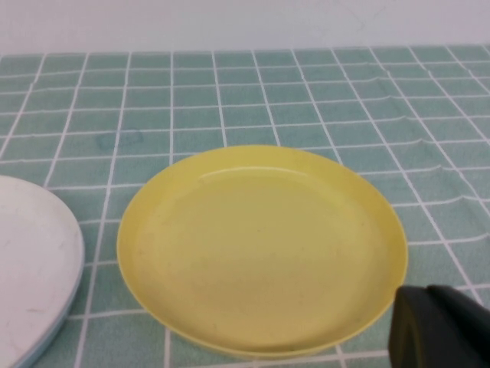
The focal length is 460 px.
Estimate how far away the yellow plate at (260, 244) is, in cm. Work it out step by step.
True span ≈ 18.7 cm
Edge pixels: (117, 234), (406, 268)
Span in the image = √((406 − 117)² + (268 − 234)²) = 291 px
Distance = focal length × true span ÷ span in the image = 460 × 18.7 ÷ 291 = 29.6 cm
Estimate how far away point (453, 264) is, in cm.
31.9
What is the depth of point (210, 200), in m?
0.35
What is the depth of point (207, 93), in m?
0.46
